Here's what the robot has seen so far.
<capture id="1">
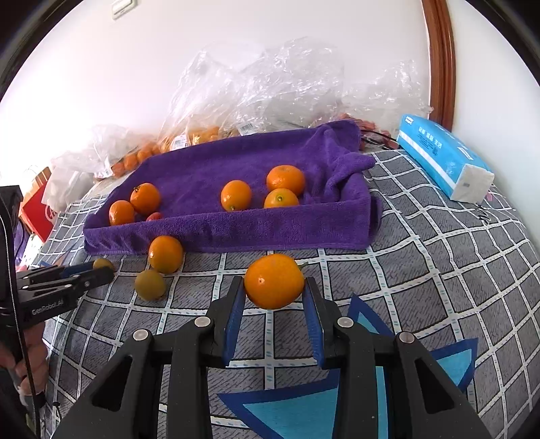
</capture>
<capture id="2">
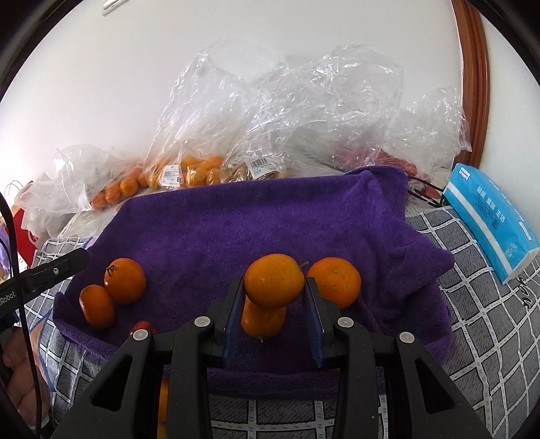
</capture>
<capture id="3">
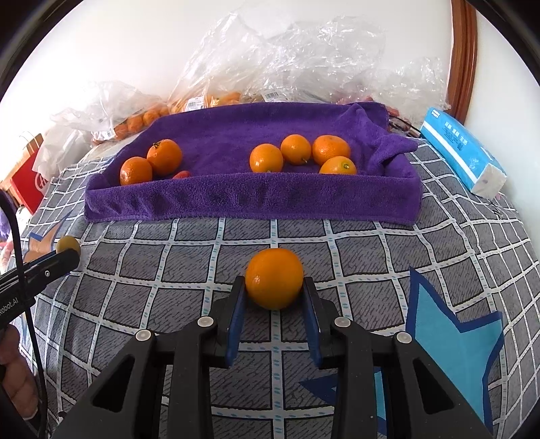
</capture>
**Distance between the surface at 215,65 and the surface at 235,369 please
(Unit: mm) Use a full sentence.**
The distance of the surface at 215,65 from the surface at 235,369 is about 470 mm.

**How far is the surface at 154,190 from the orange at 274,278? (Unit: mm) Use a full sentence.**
The surface at 154,190 and the orange at 274,278 are 123 mm apart.

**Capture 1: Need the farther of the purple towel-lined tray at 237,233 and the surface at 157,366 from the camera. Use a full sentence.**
Between the surface at 157,366 and the purple towel-lined tray at 237,233, the one that lies farther from the camera is the purple towel-lined tray at 237,233.

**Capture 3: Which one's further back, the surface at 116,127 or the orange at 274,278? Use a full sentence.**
Depth comparison of the surface at 116,127 and the orange at 274,278: the farther is the surface at 116,127.

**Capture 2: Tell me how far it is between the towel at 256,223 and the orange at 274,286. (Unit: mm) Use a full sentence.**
The Euclidean distance from the towel at 256,223 to the orange at 274,286 measures 133 mm.

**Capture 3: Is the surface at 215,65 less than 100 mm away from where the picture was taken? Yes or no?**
No

